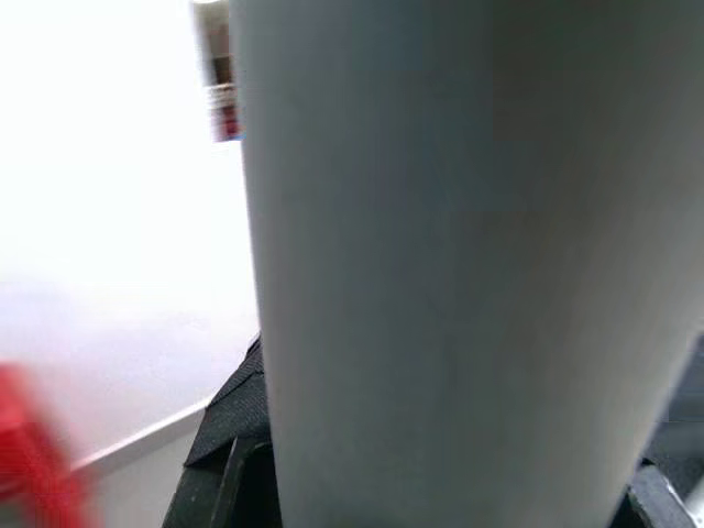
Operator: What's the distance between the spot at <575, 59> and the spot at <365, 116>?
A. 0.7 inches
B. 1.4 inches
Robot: A
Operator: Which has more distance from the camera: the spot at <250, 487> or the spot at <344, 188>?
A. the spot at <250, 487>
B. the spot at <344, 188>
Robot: A
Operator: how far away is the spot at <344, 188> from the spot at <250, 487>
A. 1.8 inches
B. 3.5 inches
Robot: A
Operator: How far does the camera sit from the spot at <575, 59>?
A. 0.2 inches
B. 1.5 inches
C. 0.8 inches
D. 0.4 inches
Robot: B
